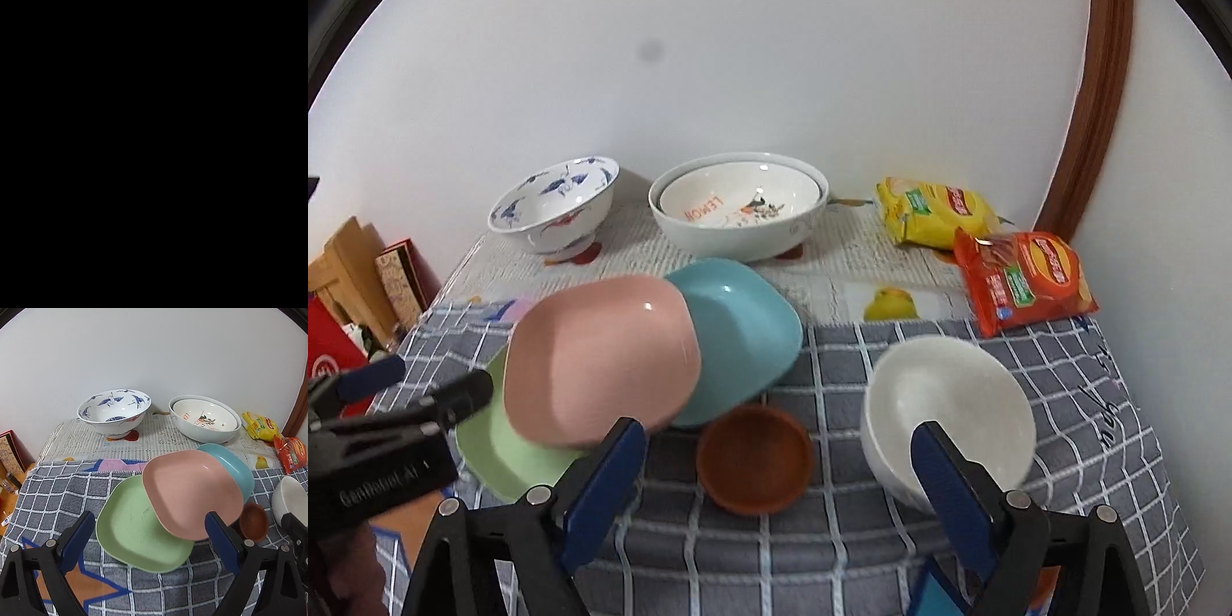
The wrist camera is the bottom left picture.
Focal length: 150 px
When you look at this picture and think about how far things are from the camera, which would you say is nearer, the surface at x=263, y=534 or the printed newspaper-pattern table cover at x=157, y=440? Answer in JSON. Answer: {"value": "surface at x=263, y=534"}
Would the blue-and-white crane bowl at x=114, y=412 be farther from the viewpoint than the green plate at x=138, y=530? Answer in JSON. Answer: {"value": true}
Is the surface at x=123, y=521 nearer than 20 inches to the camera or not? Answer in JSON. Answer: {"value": true}
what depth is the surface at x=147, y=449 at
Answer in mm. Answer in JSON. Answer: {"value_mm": 332}
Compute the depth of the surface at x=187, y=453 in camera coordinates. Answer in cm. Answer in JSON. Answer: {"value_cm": 24.6}
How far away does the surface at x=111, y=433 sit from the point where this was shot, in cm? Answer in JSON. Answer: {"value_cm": 30.9}
